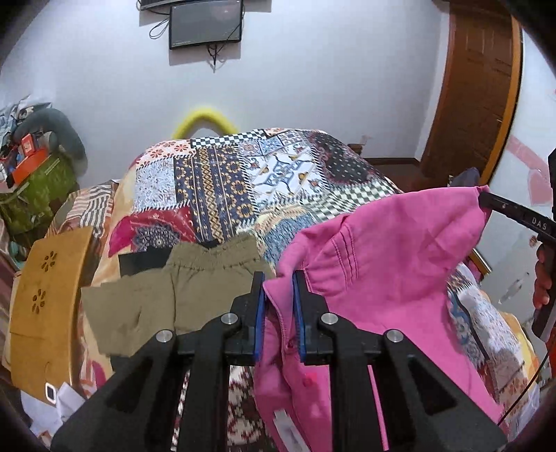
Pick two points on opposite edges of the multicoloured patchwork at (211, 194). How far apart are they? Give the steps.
Actual span ~ 15.2 cm
Edge pixels: (190, 203), (246, 181)
Span in the image = sqrt((246 - 190)**2 + (203 - 181)**2) = 60 px
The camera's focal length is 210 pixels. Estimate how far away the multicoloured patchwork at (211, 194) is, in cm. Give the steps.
Distance from the camera = focal length * actual span / span in the image = 210 * 15.2 / 60 = 53.2 cm
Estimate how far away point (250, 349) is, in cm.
6.4
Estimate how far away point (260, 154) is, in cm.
60.0
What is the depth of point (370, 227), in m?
0.14
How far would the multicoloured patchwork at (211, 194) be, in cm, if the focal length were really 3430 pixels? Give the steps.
Distance from the camera = focal length * actual span / span in the image = 3430 * 15.2 / 60 = 868.9 cm
